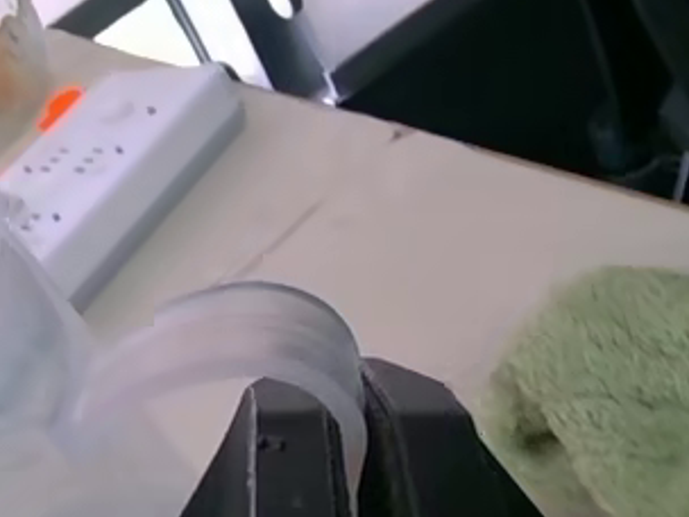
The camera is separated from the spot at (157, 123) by 39.2cm.
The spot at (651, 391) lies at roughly 17.7cm from the camera.
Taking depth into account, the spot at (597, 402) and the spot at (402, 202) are 14.9cm apart.
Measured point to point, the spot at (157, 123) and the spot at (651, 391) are 27.1cm apart.
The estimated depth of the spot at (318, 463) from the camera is 7.0cm.
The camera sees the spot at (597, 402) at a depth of 18.0cm.
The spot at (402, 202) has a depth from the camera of 31.8cm.
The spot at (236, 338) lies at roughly 8.4cm from the camera.
